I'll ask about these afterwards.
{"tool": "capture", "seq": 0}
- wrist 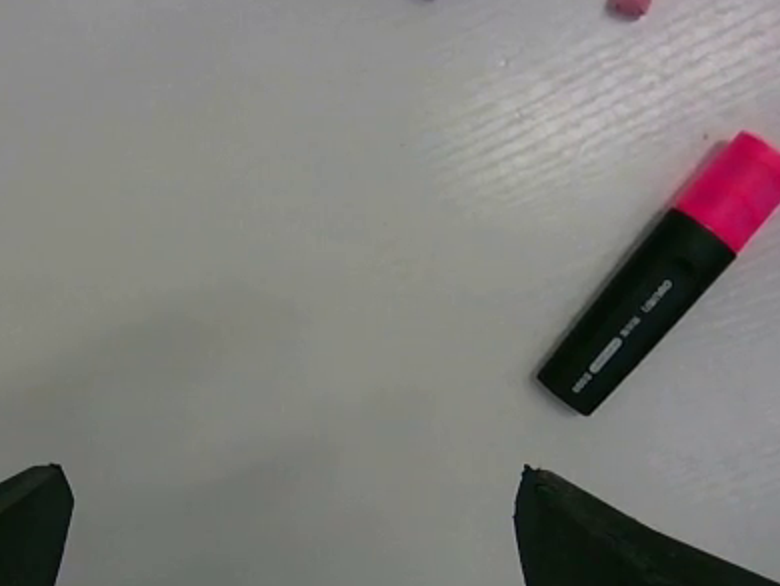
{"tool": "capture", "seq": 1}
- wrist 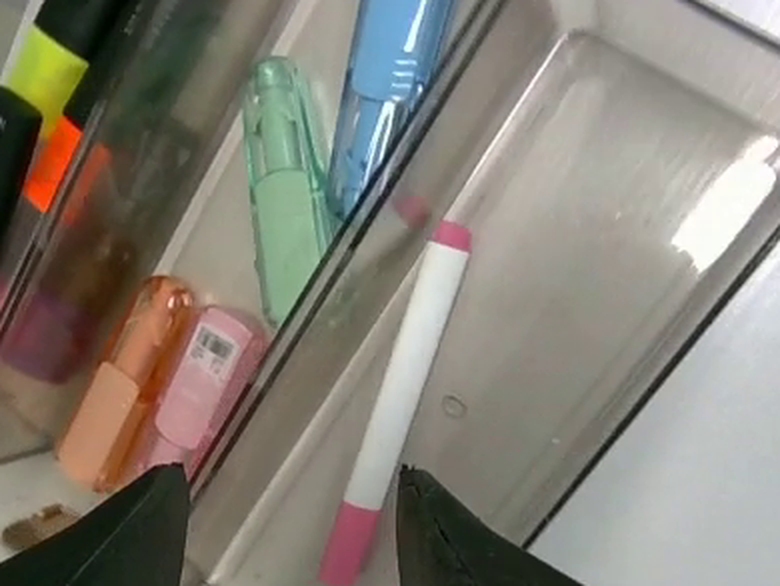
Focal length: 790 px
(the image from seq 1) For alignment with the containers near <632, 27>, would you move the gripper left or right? right
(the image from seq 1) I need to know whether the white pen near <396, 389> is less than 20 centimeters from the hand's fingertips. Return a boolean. true
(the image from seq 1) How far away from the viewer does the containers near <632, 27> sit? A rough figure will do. 19 centimeters
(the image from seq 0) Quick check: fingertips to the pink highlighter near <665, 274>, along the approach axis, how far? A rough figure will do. 11 centimeters
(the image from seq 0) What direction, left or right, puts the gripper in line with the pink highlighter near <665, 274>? right
